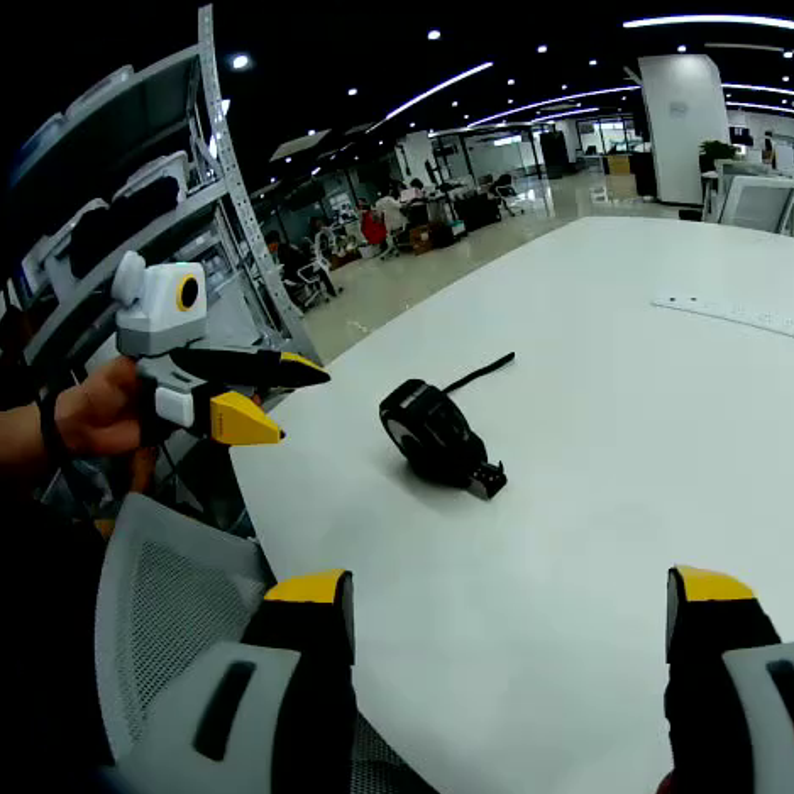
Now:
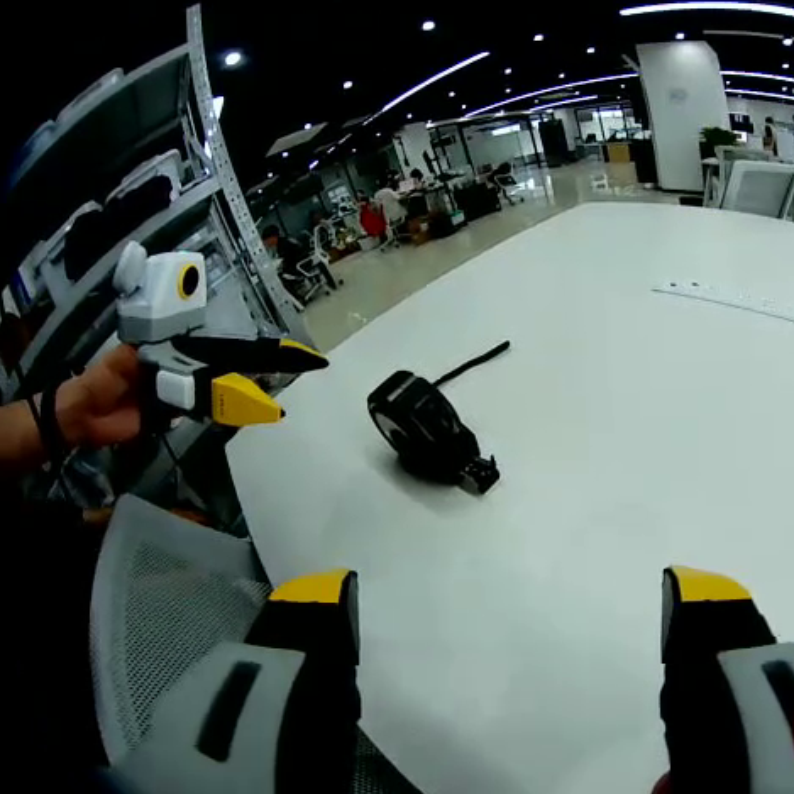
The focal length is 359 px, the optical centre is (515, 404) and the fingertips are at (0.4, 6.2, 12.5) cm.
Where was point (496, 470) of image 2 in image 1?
[503, 475]
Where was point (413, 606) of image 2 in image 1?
[421, 607]
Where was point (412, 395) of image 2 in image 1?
[424, 402]
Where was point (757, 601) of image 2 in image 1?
[761, 601]
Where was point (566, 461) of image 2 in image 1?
[570, 467]
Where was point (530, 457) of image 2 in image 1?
[535, 464]
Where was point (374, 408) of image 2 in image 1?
[387, 415]
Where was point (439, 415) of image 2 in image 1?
[450, 422]
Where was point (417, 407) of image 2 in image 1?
[430, 414]
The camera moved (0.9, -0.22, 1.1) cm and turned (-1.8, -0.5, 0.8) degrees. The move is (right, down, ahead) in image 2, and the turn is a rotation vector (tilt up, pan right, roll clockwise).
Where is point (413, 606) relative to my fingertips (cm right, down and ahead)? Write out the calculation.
In image 1: (421, 607)
Lens distortion: too large to triangulate
Depth by eye ≈ 21.8 cm
Right of the camera ≈ -7.2 cm
Down from the camera ≈ 14.4 cm
Offset = (right, down, depth) - fingertips = (-7.2, 14.4, 21.8) - (0.4, 6.2, 12.5) = (-7.6, 8.2, 9.3) cm
Between the fingers? no
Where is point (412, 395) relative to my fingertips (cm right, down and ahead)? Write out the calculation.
In image 1: (424, 402)
Lens distortion: too large to triangulate
Depth by eye ≈ 27.1 cm
Right of the camera ≈ -8.0 cm
Down from the camera ≈ -0.7 cm
Offset = (right, down, depth) - fingertips = (-8.0, -0.7, 27.1) - (0.4, 6.2, 12.5) = (-8.4, -6.9, 14.6) cm
Between the fingers? no
